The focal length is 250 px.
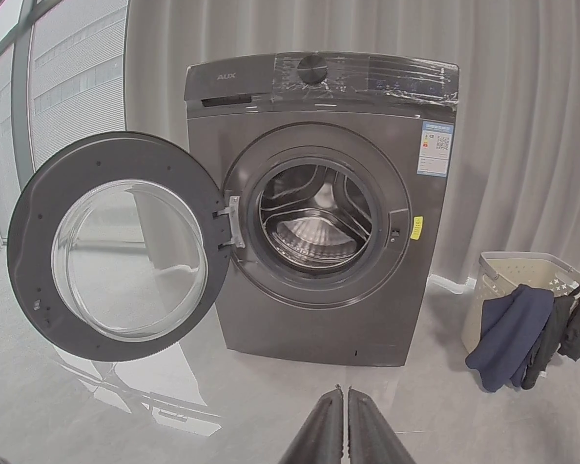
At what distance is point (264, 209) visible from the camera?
2.209 ft

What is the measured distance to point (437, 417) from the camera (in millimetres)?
503

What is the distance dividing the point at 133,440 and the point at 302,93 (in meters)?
0.938

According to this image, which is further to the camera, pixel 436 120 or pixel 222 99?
pixel 222 99

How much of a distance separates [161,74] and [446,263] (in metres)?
1.647

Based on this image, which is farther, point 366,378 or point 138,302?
point 138,302

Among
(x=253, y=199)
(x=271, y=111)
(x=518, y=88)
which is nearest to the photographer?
(x=271, y=111)

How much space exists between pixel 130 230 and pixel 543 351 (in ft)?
7.265

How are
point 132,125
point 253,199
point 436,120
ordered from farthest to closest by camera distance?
point 132,125
point 253,199
point 436,120

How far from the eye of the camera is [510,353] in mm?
473

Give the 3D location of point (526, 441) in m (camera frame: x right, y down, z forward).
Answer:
(0.602, 0.556, 0.343)

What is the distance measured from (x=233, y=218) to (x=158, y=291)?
0.853 m

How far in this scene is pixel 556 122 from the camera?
72.0 cm

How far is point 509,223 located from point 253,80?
119.4cm

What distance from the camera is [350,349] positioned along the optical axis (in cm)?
68.7

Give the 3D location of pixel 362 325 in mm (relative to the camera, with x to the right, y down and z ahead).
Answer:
(193, 255, 645)

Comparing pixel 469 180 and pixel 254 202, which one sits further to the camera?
pixel 469 180

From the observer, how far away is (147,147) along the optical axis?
17.27 inches

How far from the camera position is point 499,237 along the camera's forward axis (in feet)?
3.158

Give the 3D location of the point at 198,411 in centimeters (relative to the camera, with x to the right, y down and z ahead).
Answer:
(-27.9, 49.0, 60.8)

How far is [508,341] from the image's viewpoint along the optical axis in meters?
0.482

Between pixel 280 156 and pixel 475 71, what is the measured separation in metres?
0.984

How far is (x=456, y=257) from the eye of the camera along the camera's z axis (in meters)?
1.072
